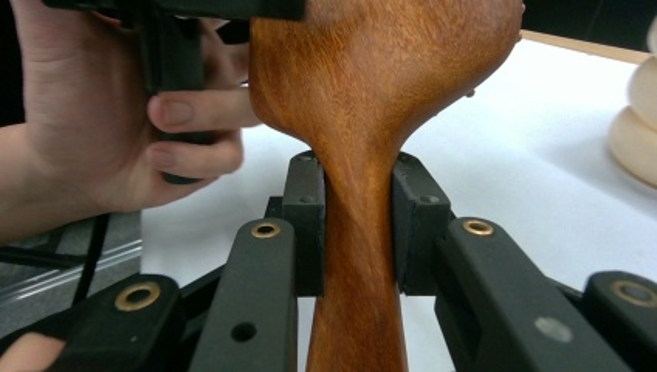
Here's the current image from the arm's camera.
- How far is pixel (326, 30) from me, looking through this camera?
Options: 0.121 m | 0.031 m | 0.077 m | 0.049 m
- 0.077 m
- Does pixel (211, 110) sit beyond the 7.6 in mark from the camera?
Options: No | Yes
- No
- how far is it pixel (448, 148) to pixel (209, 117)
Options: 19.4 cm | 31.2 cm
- 19.4 cm
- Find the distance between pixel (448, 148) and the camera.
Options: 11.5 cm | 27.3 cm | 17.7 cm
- 27.3 cm
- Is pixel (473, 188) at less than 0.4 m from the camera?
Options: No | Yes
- Yes
